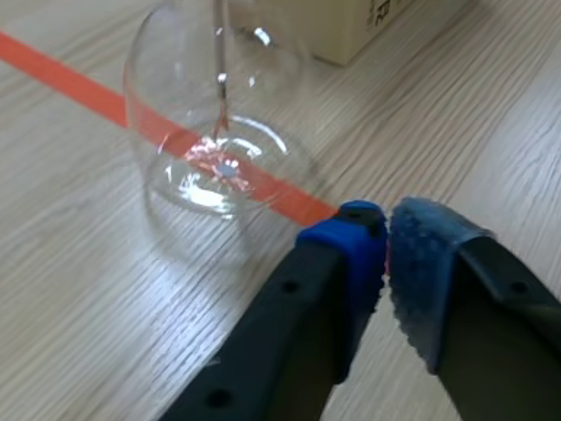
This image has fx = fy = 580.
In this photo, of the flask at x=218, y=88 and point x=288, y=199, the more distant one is point x=288, y=199.
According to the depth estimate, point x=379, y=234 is 11.7 cm from the camera.
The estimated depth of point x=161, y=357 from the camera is 25.4 cm.
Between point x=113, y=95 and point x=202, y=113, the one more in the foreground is point x=202, y=113.
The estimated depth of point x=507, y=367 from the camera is 8.2 cm.
